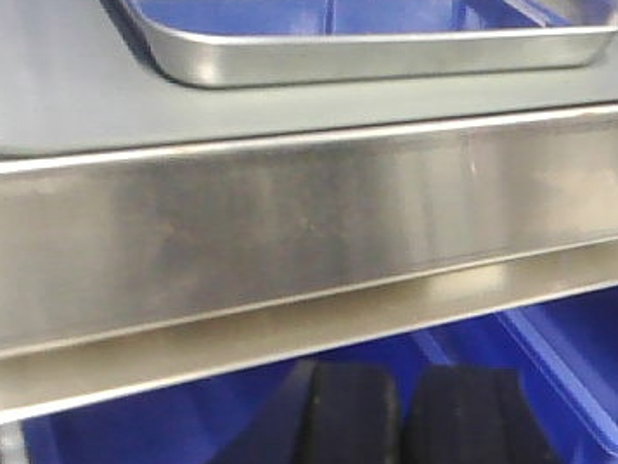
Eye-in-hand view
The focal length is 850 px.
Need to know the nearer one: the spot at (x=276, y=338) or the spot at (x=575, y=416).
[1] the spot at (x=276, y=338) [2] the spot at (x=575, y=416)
[1]
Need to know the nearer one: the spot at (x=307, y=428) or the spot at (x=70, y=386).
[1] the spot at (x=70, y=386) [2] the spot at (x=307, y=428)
[2]
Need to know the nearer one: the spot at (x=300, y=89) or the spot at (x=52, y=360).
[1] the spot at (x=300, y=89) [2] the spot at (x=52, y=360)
[2]
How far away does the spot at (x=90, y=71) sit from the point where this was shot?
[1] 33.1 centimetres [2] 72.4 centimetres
[1]
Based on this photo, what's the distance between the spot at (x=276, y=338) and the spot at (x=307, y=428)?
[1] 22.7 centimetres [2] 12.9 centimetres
[1]
